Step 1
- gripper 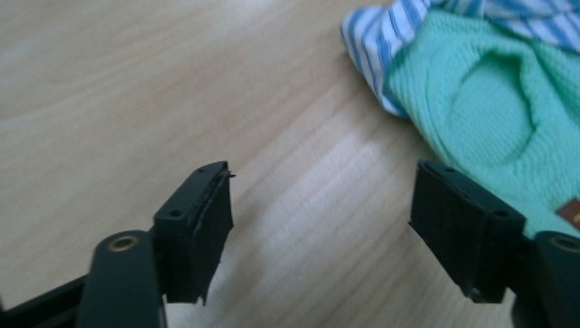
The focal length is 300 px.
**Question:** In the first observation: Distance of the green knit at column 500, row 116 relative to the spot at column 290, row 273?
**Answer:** 10.8 cm

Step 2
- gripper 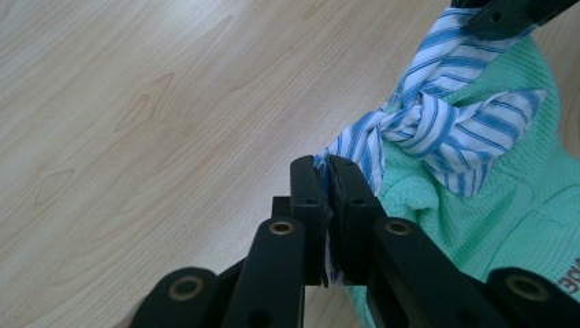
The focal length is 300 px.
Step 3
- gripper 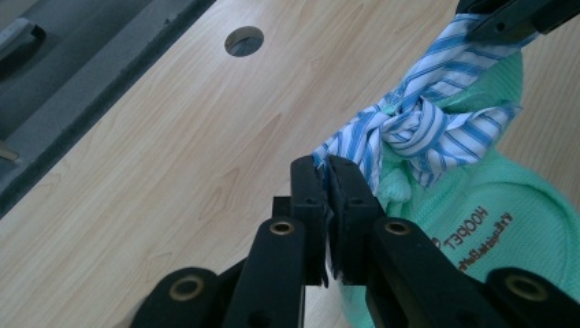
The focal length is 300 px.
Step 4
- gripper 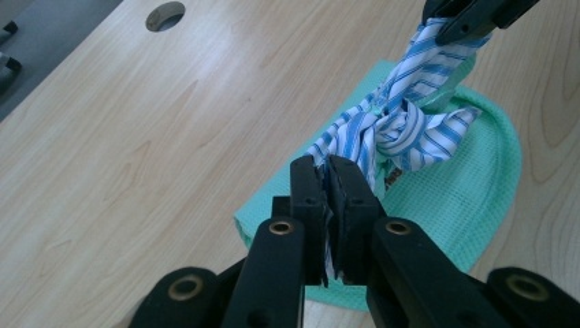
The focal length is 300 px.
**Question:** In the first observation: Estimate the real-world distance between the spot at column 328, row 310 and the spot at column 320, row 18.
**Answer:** 13.8 cm

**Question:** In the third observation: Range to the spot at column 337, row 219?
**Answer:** 8.3 cm

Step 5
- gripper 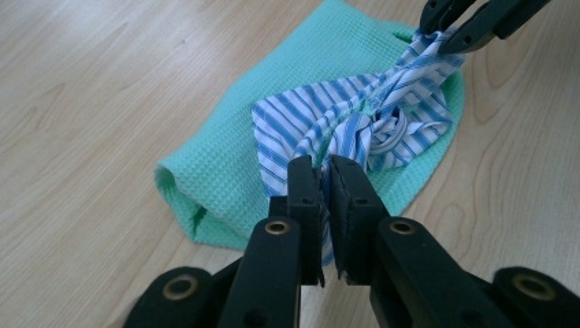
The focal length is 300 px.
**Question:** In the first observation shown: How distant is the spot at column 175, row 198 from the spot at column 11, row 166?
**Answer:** 11.2 cm

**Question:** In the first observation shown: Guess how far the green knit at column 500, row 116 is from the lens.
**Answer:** 12.4 cm

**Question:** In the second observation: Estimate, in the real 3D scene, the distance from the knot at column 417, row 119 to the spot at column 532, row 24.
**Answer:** 5.9 cm

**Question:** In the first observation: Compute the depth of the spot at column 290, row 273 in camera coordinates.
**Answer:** 11.2 cm

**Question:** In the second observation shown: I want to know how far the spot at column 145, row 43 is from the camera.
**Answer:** 24.2 cm

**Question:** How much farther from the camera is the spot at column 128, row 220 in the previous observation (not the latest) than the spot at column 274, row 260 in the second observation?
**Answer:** 16.8 cm

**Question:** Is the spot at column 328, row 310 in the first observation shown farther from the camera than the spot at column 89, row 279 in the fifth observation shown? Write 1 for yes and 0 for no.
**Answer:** 0

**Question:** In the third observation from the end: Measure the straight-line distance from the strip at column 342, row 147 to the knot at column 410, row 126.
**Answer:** 2.5 cm

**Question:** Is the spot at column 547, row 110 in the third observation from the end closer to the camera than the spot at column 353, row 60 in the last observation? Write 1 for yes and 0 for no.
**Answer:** 0

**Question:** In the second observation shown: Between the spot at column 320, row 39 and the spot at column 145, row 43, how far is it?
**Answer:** 14.3 cm

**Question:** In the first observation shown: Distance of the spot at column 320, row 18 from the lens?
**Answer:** 15.5 cm

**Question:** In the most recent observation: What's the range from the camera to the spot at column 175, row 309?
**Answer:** 5.1 cm

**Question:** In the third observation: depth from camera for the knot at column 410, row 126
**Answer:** 10.0 cm

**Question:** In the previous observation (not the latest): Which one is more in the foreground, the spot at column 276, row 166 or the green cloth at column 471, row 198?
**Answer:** The green cloth at column 471, row 198

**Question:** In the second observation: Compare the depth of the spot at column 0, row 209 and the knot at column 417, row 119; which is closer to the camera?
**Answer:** The knot at column 417, row 119

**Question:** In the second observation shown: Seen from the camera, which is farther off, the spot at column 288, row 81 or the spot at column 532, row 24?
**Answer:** The spot at column 288, row 81

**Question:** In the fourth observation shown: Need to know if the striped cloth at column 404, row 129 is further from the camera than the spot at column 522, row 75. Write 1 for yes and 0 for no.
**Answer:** 0

